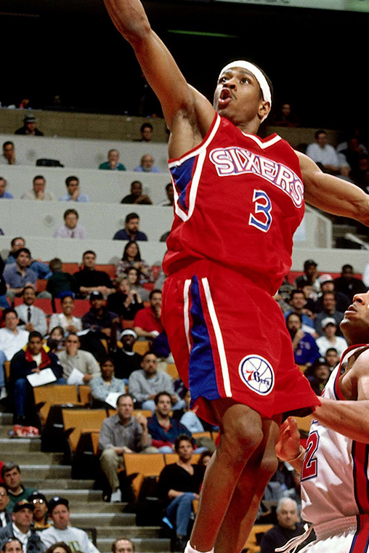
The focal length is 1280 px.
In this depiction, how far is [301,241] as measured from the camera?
21834 mm

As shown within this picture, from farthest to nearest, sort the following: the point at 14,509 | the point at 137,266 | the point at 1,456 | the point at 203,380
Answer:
the point at 137,266
the point at 1,456
the point at 14,509
the point at 203,380

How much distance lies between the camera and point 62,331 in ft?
50.2

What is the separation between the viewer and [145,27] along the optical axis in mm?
4590

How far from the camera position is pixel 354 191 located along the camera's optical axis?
5218 mm

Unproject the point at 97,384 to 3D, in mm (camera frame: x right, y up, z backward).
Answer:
(-991, -1228, -14629)

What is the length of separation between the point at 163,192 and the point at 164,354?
5323mm

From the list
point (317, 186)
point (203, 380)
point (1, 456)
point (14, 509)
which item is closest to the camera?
point (203, 380)

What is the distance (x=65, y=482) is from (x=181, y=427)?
4.65ft

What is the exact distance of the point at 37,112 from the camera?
23.1m

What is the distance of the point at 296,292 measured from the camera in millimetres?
16696

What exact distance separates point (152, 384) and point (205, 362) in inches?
412

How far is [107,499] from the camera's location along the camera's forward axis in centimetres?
1397

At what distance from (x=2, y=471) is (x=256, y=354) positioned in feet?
28.3

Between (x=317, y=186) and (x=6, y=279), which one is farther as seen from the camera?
(x=6, y=279)

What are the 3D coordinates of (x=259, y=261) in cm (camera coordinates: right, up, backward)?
(27, 5, -455)

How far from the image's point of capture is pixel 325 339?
16.1 metres

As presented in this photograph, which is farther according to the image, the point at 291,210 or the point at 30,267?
the point at 30,267

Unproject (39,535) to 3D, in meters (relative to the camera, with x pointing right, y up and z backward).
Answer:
(-1.34, -2.38, -11.77)

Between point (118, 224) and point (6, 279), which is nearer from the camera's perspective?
point (6, 279)

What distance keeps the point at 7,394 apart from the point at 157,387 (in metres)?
1.85

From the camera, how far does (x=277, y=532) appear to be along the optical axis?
11.8 m

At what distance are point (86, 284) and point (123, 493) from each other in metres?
3.78
